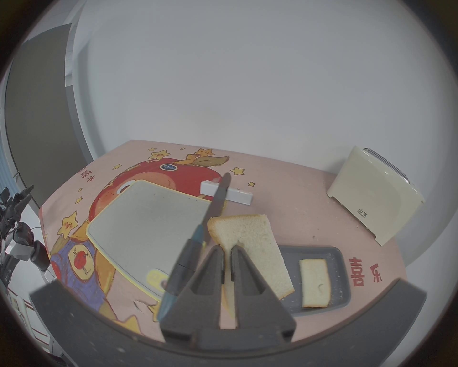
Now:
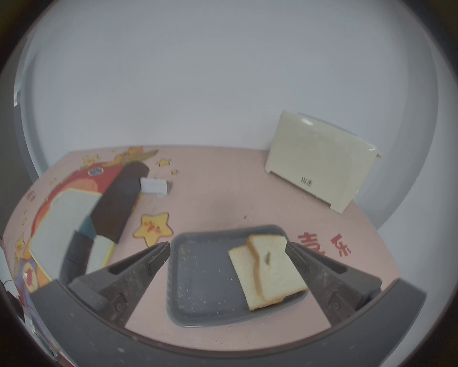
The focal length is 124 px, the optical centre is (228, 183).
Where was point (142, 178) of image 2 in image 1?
[229, 188]
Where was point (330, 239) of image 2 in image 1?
[370, 266]
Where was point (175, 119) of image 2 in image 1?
[249, 130]
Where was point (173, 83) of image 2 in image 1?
[251, 96]
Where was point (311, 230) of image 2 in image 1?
[358, 256]
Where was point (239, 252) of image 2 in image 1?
[311, 265]
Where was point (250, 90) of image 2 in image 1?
[322, 114]
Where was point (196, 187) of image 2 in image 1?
[272, 202]
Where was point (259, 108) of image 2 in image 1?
[327, 132]
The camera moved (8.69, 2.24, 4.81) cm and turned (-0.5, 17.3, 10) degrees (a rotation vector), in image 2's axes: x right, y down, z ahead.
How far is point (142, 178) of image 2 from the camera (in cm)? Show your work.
In image 1: (229, 188)
Lens distortion: too large to triangulate
Depth ≈ 20.4 cm
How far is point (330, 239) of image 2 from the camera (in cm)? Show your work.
In image 1: (370, 266)
Lens distortion: too large to triangulate
Depth ≈ 17.2 cm
